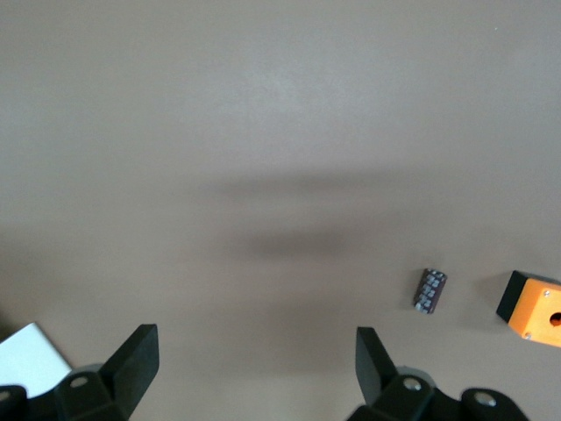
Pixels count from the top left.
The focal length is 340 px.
Query: What's the z-distance of point (233, 218) from the camera (centimetres)?
Result: approx. 50.2 centimetres
Query: From the camera, how far is point (124, 254) (centimetres)?
Result: approx. 52.1 centimetres
Query: How far apart, point to point, are point (261, 153) and point (124, 254) (centimetres)?
Result: approx. 26.4 centimetres
Query: Let me check the distance from point (233, 218) to point (428, 338). Measure in centimetres.
Result: approx. 36.0 centimetres
